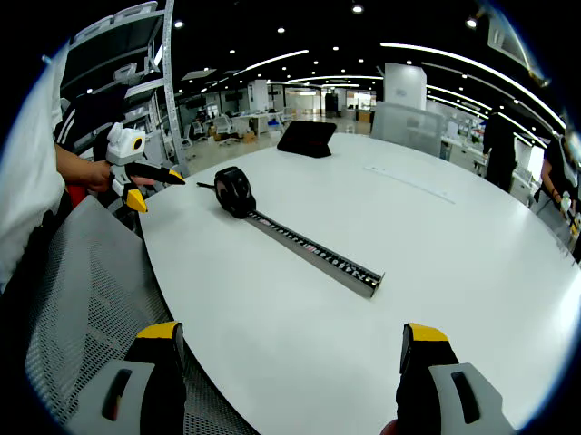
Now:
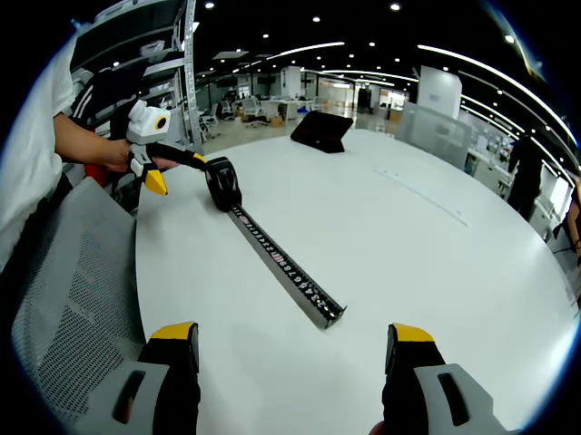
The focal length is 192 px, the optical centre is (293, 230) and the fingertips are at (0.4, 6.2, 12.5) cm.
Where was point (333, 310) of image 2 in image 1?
[374, 279]
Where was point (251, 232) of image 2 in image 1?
[276, 232]
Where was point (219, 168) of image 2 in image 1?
[234, 176]
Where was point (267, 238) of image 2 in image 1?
[294, 234]
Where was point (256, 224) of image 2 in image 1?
[278, 224]
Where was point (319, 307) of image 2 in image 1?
[361, 280]
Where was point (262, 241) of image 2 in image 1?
[291, 237]
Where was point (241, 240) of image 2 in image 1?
[268, 240]
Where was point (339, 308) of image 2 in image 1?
[378, 277]
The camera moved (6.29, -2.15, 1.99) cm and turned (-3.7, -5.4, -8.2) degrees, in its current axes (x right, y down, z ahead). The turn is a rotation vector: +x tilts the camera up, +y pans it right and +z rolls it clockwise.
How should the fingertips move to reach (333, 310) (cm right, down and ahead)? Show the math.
Same point in image 1: (374, 279)
Lens distortion: too large to triangulate
Depth by eye ≈ 17.6 cm
Right of the camera ≈ 3.9 cm
Down from the camera ≈ 8.0 cm
Offset = (right, down, depth) - fingertips = (3.9, 8.0, 17.6) - (0.4, 6.2, 12.5) = (3.5, 1.8, 5.1) cm
Is that point where the fingertips would close? no
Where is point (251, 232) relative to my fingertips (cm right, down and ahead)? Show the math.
Same point in image 1: (276, 232)
Lens distortion: small
With the camera's turn undone = (276, 232) rotated by (3.7, 5.4, 8.2) degrees = (295, 218)
Disparity in x = 295 - 251 = 44 px
Pixels from centre = 295 - 293 = 2 px
Depth = (focal length * move right - pixels from centre * move ahead) / disparity = (192 * 6.29 - 2 * 1.99) / 44 = (1207.68 - 3.98) / 44 = 1203.7 / 44 = 27.4 cm
Right of the camera = (x - centre x) * depth / focal length = (251 - 293) * 27.4 / 192 = -6.0 cm
Down from the camera = (y - centre y) * depth / focal length = (232 - 230) * 27.4 / 192 = 0.3 cm
Offset = (right, down, depth) - fingertips = (-6.0, 0.3, 27.4) - (0.4, 6.2, 12.5) = (-6.4, -5.9, 14.9) cm
Is that point where the fingertips would close? no
